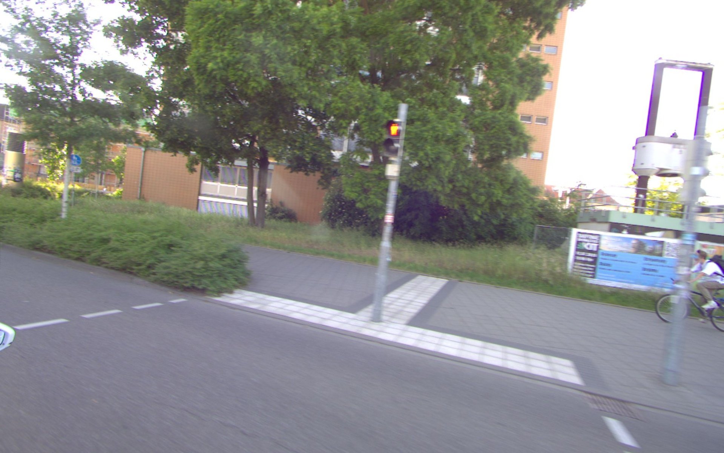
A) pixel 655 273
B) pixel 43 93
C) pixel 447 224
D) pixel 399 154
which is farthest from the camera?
pixel 447 224

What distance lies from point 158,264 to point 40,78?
4958 mm

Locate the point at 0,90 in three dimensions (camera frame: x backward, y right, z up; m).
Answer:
(-8.48, -8.27, 3.20)

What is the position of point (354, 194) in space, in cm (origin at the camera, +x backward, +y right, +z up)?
(-1321, -33, 145)

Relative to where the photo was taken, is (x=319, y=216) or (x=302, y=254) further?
(x=319, y=216)

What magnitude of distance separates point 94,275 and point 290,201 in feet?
69.9

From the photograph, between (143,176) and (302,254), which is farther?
(143,176)

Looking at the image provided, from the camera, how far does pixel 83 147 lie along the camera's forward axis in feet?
27.3

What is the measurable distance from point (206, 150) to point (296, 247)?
6362 mm

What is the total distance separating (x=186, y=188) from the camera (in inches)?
1149

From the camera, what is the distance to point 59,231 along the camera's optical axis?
28.5 feet

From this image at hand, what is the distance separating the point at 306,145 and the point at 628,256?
1124cm

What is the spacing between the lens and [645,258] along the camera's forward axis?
1220 centimetres

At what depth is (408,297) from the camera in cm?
831

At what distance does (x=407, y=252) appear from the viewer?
13.0 metres

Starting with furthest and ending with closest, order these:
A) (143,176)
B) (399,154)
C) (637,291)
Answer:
(143,176) → (637,291) → (399,154)

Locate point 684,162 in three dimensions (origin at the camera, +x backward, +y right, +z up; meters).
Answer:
(-5.11, 4.41, 0.97)

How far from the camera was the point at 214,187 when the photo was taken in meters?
29.2

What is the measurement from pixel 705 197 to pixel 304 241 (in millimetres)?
11888

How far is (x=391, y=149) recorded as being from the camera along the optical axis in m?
5.84

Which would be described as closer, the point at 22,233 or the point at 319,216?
the point at 22,233

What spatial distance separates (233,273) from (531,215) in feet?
67.3

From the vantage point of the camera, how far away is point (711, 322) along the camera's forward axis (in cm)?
838
